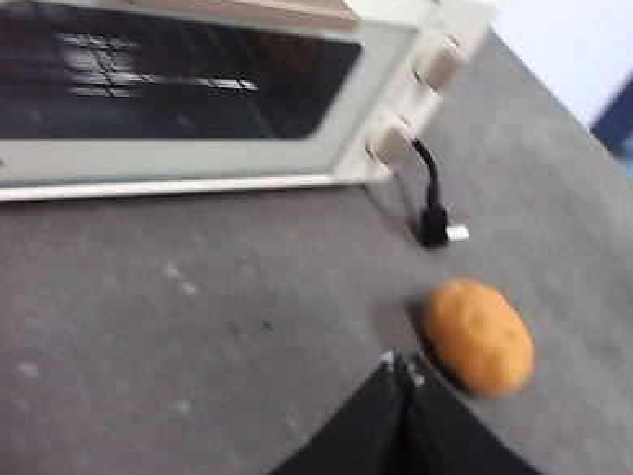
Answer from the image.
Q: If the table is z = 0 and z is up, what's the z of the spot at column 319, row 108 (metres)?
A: 0.100 m
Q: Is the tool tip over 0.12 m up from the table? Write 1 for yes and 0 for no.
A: 1
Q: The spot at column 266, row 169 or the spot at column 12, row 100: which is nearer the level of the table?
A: the spot at column 266, row 169
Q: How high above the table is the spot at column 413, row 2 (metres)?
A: 0.193 m
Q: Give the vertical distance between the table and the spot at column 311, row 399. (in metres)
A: 0.000 m
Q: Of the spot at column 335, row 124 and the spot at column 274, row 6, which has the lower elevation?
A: the spot at column 335, row 124
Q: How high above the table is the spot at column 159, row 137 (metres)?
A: 0.071 m
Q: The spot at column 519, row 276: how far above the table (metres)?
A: 0.000 m
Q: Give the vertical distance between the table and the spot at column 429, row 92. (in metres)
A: 0.126 m
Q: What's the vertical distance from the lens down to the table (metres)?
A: 0.362 m
